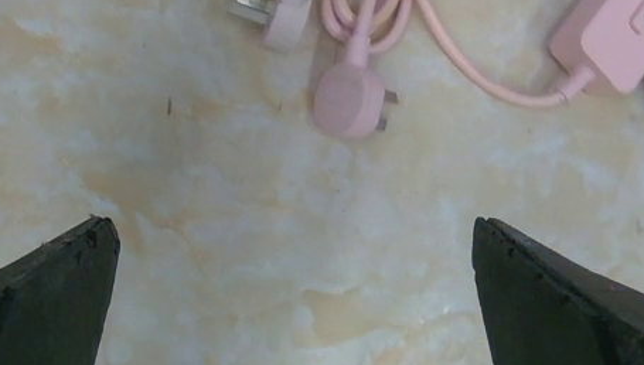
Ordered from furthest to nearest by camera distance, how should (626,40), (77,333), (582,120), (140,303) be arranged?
(582,120) > (626,40) > (140,303) > (77,333)

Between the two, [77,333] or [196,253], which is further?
[196,253]

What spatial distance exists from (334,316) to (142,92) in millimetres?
148

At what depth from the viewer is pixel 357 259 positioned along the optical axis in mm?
315

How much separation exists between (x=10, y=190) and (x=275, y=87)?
0.139 metres

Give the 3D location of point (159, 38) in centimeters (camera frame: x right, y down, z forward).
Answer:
(-8.3, -7.3, 30.3)

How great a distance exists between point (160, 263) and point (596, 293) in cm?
23.3

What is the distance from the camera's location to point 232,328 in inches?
11.87

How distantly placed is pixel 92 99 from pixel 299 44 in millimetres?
108

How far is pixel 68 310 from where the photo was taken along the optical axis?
11.7 cm

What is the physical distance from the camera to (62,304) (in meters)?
0.115

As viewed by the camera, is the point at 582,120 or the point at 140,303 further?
the point at 582,120

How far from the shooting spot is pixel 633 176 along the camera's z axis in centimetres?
34.7

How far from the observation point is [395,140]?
323mm

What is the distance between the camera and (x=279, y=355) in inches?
12.00

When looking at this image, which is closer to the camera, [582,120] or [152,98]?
[152,98]

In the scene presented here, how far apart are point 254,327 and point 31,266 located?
20.3 cm

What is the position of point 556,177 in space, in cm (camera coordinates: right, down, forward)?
(12.7, -0.3, 33.9)

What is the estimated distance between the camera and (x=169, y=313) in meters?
0.296

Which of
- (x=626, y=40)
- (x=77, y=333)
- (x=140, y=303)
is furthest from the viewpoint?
(x=626, y=40)

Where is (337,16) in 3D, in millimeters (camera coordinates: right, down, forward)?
(7, -82, 300)

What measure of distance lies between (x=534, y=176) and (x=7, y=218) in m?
0.270

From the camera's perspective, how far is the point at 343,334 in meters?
0.311
